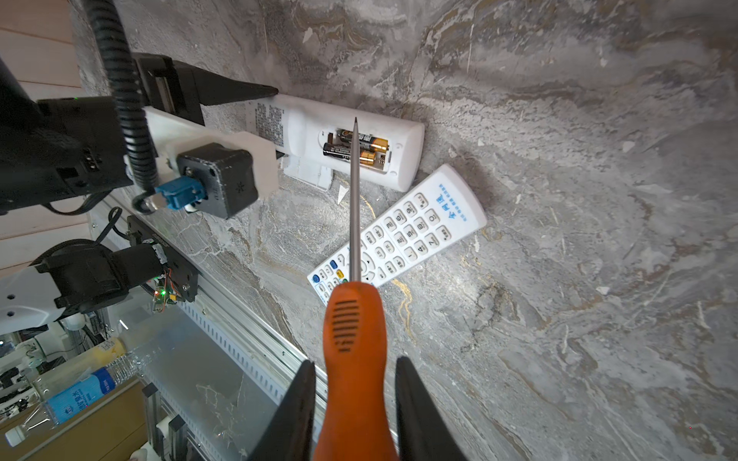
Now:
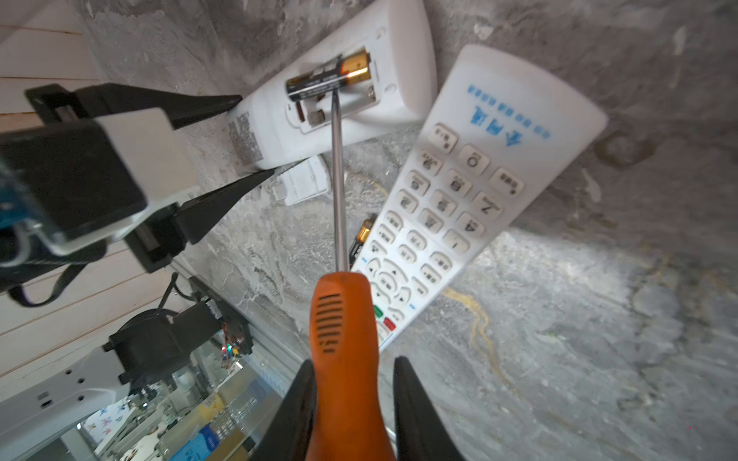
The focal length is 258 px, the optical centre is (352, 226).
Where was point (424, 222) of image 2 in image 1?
[397, 238]
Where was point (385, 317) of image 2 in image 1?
hidden
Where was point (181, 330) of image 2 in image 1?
[122, 267]
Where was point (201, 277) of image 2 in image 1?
[146, 219]
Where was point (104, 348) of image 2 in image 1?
[37, 269]
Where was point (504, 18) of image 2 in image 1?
[462, 153]
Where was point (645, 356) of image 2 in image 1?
[476, 326]
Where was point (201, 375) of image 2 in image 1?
[95, 318]
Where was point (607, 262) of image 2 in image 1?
[473, 280]
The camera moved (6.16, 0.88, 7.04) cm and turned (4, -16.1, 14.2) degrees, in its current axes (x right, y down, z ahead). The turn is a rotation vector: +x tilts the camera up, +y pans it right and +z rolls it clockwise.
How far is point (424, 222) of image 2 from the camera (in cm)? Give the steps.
Match in image 1: (397, 238)
Lens distortion: small
Corrected for the turn = (397, 238) rotated by (-4, 16.1, -14.2) degrees = (482, 236)
Disparity in x = 482 − 424 = 58 px
Pixels from centre = 482 − 352 = 130 px
Depth = (focal length × move right − pixels from centre × move ahead) ÷ disparity = (258 × 6.16 − 130 × 7.04) ÷ 58 = (1589.28 − 915.2) ÷ 58 = 674.08 ÷ 58 = 11.6 cm
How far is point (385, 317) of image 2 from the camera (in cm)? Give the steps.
Match in image 1: hidden, so can't triangulate
Depth ≈ 16.5 cm
